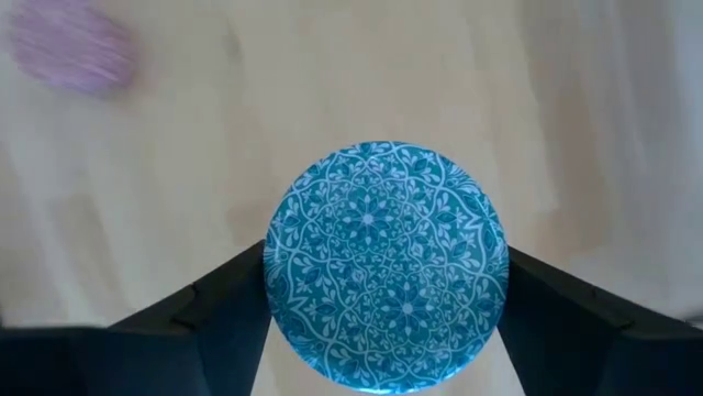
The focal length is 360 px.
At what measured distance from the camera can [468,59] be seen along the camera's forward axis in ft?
0.993

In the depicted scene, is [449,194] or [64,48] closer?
[449,194]

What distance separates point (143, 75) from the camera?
0.276 metres

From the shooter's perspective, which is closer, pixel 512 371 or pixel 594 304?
pixel 594 304

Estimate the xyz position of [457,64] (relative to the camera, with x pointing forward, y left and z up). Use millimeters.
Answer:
(302, -91, 113)

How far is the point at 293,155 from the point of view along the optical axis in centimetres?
29.2

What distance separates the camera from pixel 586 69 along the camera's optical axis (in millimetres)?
315

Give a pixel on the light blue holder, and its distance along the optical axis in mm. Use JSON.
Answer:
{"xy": [385, 265], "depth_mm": 83}

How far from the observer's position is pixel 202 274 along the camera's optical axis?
0.955 ft

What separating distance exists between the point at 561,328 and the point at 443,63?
0.271 metres

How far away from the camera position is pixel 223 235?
0.291 meters

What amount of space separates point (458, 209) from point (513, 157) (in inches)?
10.24

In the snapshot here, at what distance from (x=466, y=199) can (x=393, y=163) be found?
0.064 ft

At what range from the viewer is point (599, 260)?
33.0 centimetres

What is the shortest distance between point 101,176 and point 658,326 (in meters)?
0.331

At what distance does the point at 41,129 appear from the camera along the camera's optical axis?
27.1 centimetres

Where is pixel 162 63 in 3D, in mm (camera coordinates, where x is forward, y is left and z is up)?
(276, 147, 105)

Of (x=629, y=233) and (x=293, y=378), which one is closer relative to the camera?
(x=293, y=378)
